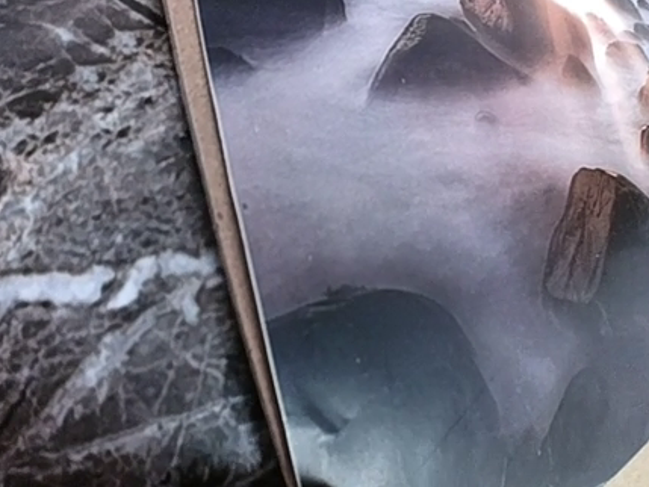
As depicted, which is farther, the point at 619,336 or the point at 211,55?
the point at 619,336

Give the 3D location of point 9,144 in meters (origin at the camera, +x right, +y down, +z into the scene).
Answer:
(-0.054, -0.017, 0.076)

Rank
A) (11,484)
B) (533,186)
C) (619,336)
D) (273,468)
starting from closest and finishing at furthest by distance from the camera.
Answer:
1. (11,484)
2. (273,468)
3. (533,186)
4. (619,336)

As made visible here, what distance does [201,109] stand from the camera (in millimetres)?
98

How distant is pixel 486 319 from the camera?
0.134 meters

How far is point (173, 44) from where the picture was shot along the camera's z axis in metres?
0.095

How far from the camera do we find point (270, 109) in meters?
0.107

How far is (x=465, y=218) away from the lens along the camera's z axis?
134 mm

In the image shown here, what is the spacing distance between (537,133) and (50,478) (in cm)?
16.5

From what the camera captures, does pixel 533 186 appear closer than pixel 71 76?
No

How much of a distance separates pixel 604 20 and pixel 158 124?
0.228 meters

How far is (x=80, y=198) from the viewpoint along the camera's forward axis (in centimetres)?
8.3

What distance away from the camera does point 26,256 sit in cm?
7.6

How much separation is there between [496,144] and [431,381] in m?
0.073

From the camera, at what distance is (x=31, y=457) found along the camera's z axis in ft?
0.233

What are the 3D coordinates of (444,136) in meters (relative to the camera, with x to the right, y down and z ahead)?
(0.032, -0.029, 0.135)

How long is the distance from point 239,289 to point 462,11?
0.376ft

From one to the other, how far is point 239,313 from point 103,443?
3.5cm

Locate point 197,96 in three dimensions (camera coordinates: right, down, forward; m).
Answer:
(-0.025, -0.029, 0.098)

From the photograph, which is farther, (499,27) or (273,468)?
(499,27)

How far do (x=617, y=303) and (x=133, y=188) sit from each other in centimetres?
17.5

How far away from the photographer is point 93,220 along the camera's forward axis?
8.4 cm

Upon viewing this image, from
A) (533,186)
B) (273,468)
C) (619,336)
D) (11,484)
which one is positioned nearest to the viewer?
(11,484)
